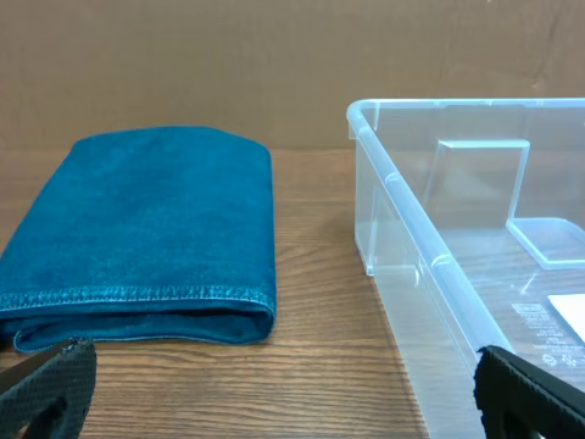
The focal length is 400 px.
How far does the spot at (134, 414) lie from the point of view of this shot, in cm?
24.9 cm
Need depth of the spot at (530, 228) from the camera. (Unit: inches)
16.7 in
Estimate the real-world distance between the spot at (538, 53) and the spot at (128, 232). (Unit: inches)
23.2 in
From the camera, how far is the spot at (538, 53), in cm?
55.9 cm
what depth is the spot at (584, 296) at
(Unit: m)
0.342 m
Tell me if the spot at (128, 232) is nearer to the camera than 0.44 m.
yep
